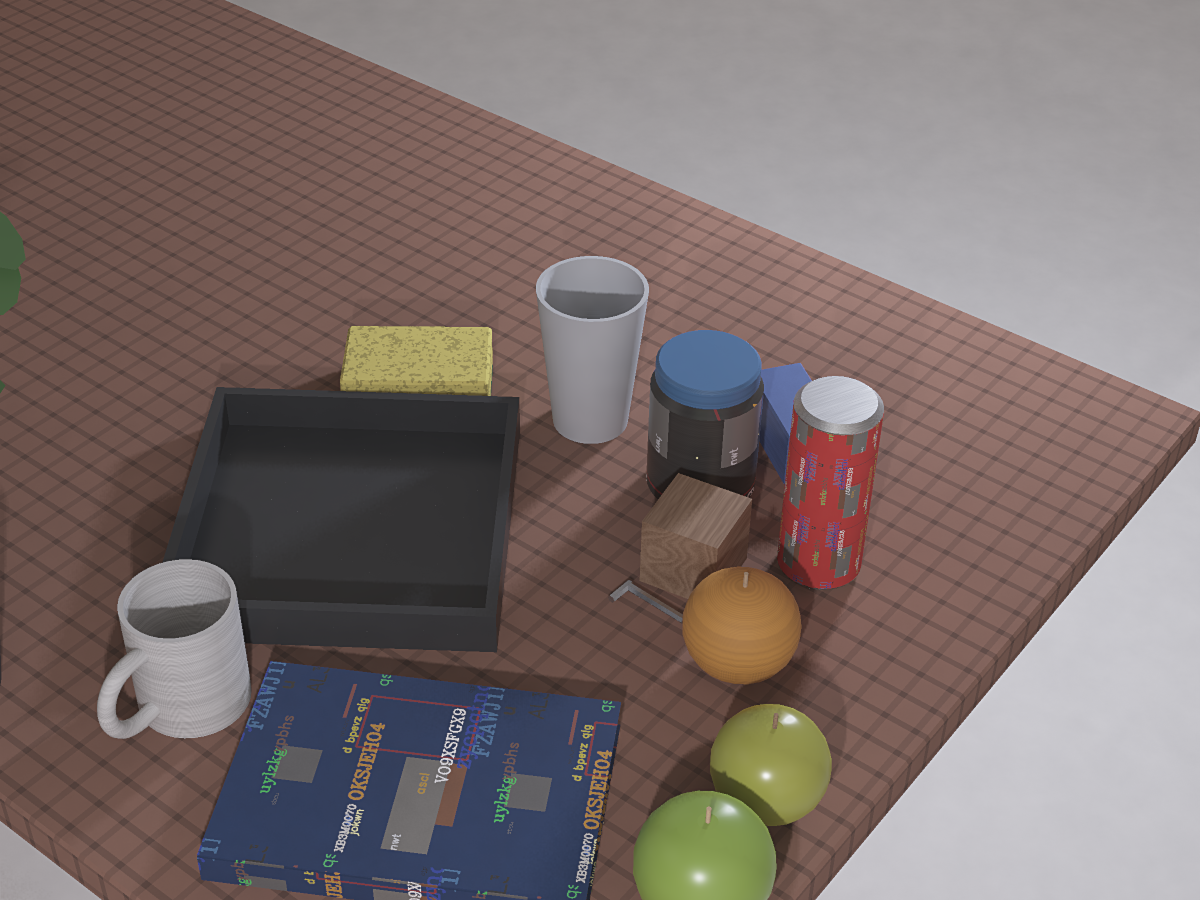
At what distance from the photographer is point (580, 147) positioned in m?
2.799

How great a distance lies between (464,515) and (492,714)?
0.616 feet

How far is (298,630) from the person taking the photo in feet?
3.614

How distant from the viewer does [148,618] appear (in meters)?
1.061

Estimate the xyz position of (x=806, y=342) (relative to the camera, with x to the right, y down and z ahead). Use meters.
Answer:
(0.151, -0.078, 1.348)

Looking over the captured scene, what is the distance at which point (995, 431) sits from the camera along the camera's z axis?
4.179 ft

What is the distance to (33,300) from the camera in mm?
1373

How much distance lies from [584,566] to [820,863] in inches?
10.27

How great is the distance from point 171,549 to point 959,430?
1.755 feet

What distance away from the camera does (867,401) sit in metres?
1.082

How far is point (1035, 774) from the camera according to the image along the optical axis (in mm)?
1883

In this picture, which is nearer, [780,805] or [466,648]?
[780,805]

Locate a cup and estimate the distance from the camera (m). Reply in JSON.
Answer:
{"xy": [591, 347], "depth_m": 1.193}

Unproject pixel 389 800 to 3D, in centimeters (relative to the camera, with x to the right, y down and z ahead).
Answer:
(-11.3, 18.9, 99.6)

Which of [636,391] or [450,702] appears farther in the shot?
[636,391]

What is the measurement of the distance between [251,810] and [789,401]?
454 mm

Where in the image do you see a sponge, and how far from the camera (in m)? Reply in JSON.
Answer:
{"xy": [418, 360], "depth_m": 1.267}

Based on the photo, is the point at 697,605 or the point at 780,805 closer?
the point at 780,805

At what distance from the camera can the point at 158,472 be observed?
1228 mm
